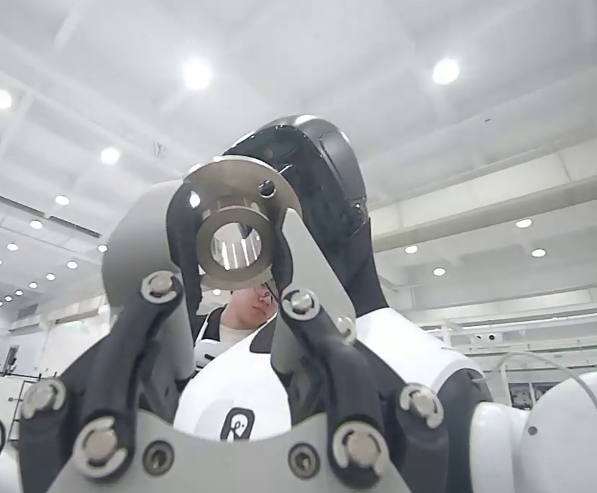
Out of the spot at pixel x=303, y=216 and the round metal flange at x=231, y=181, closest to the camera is the round metal flange at x=231, y=181.
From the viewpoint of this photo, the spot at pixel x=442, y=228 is 6.68 m away.
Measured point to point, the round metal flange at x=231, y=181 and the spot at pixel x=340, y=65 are 5.05 m apart.
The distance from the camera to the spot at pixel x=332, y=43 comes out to 4.27 m.
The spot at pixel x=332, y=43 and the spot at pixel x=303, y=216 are 4.64 m apart.
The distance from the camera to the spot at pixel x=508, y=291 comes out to 7.31 m.
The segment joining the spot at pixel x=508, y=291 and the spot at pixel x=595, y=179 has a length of 2.62 m.
